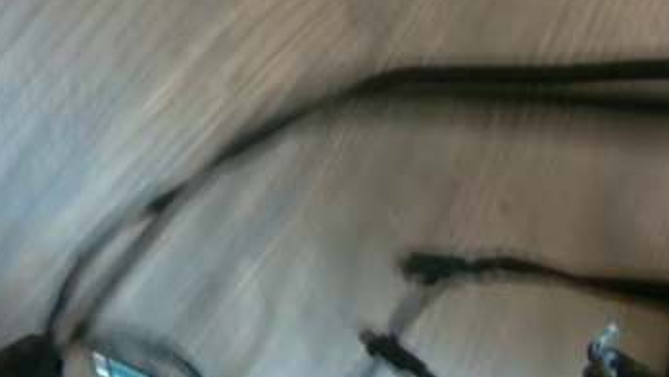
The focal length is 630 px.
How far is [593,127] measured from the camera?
42.7cm

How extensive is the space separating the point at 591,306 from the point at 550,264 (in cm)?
4.2

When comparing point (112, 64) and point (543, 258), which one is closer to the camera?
point (112, 64)

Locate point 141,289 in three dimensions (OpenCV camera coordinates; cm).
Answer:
(-8.9, 4.6, 28.9)

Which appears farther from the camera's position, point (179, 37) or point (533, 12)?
point (533, 12)

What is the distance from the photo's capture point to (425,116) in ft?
1.21

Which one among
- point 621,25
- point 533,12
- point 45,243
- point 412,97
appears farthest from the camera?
point 621,25

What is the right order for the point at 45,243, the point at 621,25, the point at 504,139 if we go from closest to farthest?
the point at 45,243, the point at 504,139, the point at 621,25

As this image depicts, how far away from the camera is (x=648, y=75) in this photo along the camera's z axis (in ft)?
1.51

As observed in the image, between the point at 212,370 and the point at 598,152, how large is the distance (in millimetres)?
292

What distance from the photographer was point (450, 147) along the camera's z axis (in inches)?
14.73

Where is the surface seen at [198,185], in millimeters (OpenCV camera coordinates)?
(-67, -2, 306)

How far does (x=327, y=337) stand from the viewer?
12.79 inches

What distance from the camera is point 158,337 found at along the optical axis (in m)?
0.29

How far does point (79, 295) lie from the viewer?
27.8 centimetres

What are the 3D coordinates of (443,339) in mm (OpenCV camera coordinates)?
(60, 84, 354)

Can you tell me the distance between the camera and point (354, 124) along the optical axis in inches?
13.72

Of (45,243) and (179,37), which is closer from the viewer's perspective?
(45,243)

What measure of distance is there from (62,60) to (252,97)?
0.306ft

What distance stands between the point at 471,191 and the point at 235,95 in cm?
15.3

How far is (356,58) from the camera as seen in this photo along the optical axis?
0.35 m

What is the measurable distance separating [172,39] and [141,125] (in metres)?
0.05

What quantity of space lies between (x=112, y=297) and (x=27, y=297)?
35 mm
